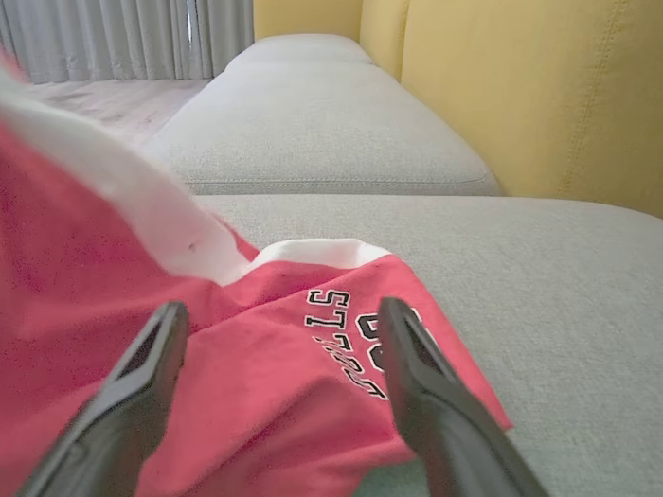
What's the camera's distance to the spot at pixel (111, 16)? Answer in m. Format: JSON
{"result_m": 3.346}

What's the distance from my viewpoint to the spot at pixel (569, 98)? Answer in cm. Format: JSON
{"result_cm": 60.0}

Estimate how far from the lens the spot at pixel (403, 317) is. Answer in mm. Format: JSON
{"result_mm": 100}

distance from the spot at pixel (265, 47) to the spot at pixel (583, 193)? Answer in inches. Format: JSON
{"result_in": 67.6}

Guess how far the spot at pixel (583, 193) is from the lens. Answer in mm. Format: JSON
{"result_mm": 621}

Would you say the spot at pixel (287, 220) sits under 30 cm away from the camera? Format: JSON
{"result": false}

